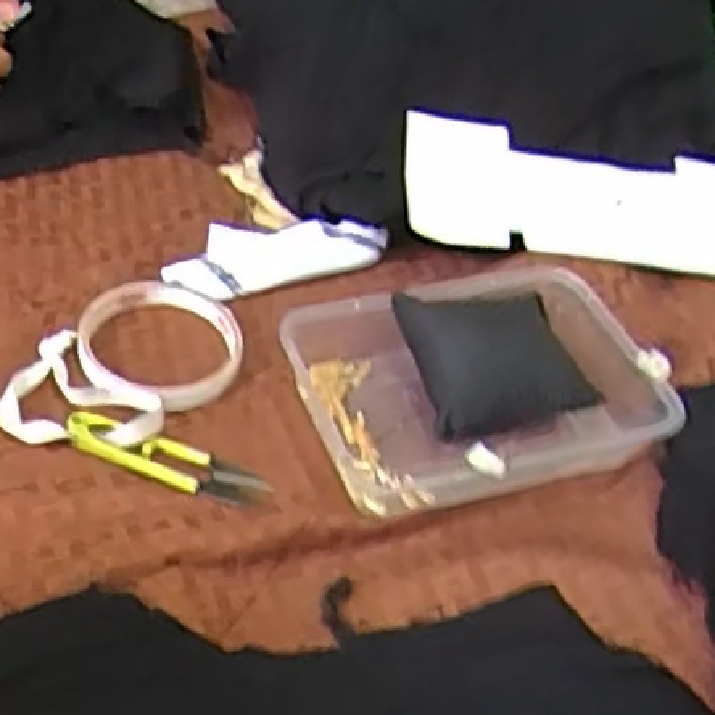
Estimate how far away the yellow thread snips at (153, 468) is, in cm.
49.3
